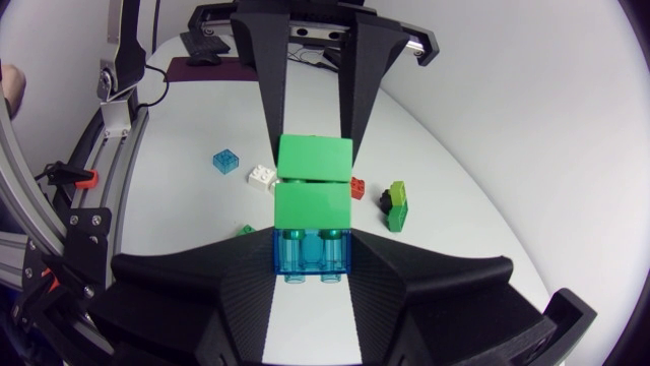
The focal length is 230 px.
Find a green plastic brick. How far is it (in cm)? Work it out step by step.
Position in the image: (315, 159)
Edge pixels: (279, 155), (351, 161)
Apparent size = sqrt((351 - 279)^2 + (161 - 155)^2) = 72 px
Actual size ≈ 3.0 cm
Distance from the camera = focal length * actual size / apparent size = 230 * 3.0 / 72 = 9.6 cm
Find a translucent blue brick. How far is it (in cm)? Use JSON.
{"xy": [312, 252], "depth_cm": 9.2}
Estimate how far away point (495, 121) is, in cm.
54.9
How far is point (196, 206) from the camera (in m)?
0.29
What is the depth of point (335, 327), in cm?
22.8
